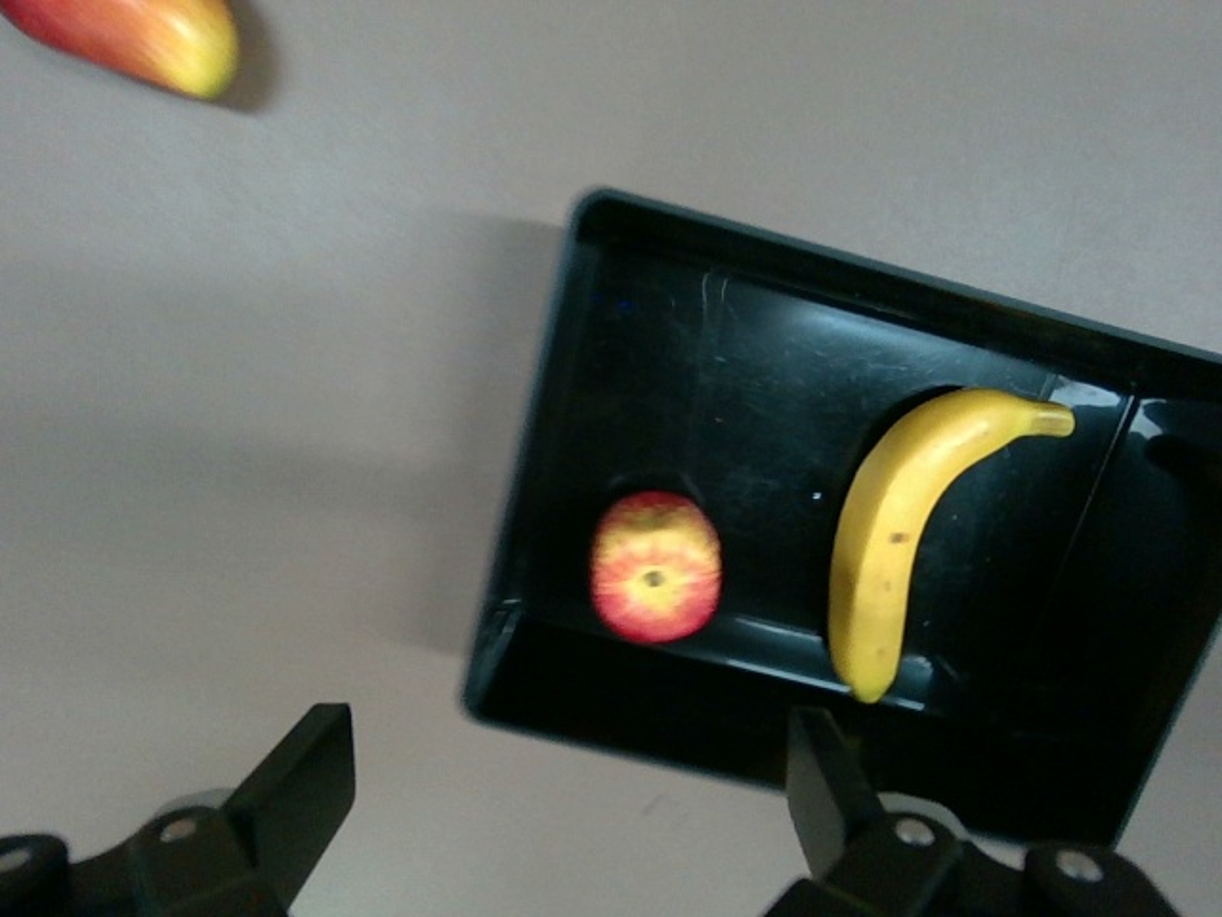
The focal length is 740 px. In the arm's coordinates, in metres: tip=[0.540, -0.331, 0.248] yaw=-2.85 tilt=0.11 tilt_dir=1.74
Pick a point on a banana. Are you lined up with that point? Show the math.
Banana: pixel (951, 430)
Spot straight below the gripper: (604, 488)
Error right in the image ≈ 0.175 m
Error up in the image ≈ 0.035 m
Image right, in the arm's axes = (cos(yaw), sin(yaw)) = (cos(-2.85), sin(-2.85)) = (-0.958, -0.287)
Image up, in the arm's axes = (-sin(yaw), cos(yaw)) = (0.287, -0.958)
Move = error right · image right + error up · image up = 0.175 · (-0.958, -0.287) + 0.035 · (0.287, -0.958) = (-0.158, -0.084) m
Target = tip + move = (0.540, -0.331) + (-0.158, -0.084) = (0.382, -0.415) m
Distance to move = √((-0.158)² + (-0.084)²) = 0.179 m
Lined up (within 0.02 m)? 0.179 ≥ 0.02, so no
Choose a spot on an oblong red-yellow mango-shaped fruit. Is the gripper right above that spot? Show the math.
Oblong red-yellow mango-shaped fruit: pixel (176, 46)
Spot straight below the gripper: (604, 488)
Error right in the image ≈ -0.185 m
Error up in the image ≈ 0.216 m
Image right, in the arm's axes = (cos(yaw), sin(yaw)) = (cos(-2.85), sin(-2.85)) = (-0.958, -0.287)
Image up, in the arm's axes = (-sin(yaw), cos(yaw)) = (0.287, -0.958)
Move = error right · image right + error up · image up = -0.185 · (-0.958, -0.287) + 0.216 · (0.287, -0.958) = (0.239, -0.154) m
Target = tip + move = (0.540, -0.331) + (0.239, -0.154) = (0.779, -0.485) m
Distance to move = √(0.239² + (-0.154)²) = 0.284 m
Lined up (within 0.02 m)? 0.284 ≥ 0.02, so no
